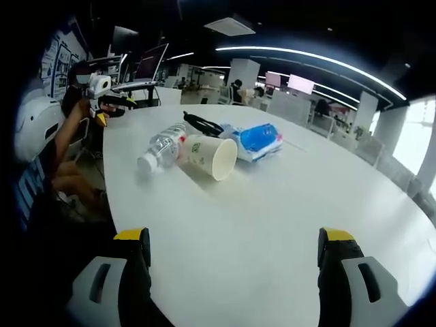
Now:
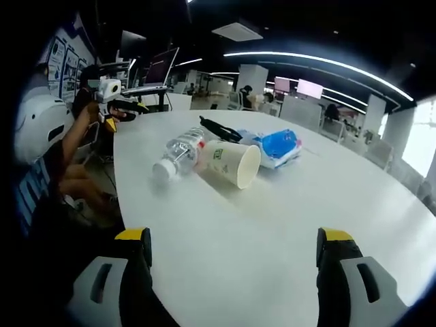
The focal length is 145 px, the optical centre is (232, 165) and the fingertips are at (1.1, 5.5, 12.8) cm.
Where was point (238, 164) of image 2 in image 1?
[213, 157]
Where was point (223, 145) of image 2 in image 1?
[201, 139]
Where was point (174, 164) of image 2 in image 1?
[156, 157]
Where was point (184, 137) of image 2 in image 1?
[166, 132]
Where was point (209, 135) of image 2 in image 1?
[190, 129]
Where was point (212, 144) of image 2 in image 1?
[192, 138]
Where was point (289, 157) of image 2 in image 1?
[268, 151]
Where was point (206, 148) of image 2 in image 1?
[186, 142]
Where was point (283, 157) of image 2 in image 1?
[260, 151]
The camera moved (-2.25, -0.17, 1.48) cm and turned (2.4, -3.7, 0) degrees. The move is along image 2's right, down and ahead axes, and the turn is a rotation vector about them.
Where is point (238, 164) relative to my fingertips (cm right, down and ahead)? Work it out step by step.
Match in image 1: (213, 157)
Lens distortion: small
Corrected for the turn = (213, 157) rotated by (-2.4, 3.7, 0) degrees = (222, 163)
Disparity in x = 222 - 238 = -16 px
Pixels from centre = 222 - 232 = -10 px
Depth = (focal length · move right - pixels from centre · move ahead) / disparity = (145 · (-2.25) - (-10) · 1.48) / (-16) = (-326.25 - (-14.8)) / (-16) = -311.45 / (-16) = 19.5 cm
Right of the camera = (x - centre x) · depth / focal length = (238 - 232) · 19.5 / 145 = 0.8 cm
Down from the camera = (y - centre y) · depth / focal length = (164 - 165) · 19.5 / 145 = -0.1 cm
From the fingertips = (right, down, depth) - fingertips = (0.8, -0.1, 19.5) - (1.1, 5.5, 12.8) = (-0.3, -5.6, 6.7) cm
Between the fingers? no
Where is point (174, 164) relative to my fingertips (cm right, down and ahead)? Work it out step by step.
Match in image 1: (156, 157)
Lens distortion: small
Corrected for the turn = (156, 157) rotated by (-2.4, 3.7, 0) degrees = (168, 163)
Disparity in x = 168 - 174 = -6 px, too small to triangulate
Estimated depth ≈ 20.4 cm
Right of the camera ≈ -8.8 cm
Down from the camera ≈ -0.2 cm
From the fingertips = (right, down, depth) - fingertips = (-8.8, -0.2, 20.4) - (1.1, 5.5, 12.8) = (-9.9, -5.7, 7.6) cm
Between the fingers? no
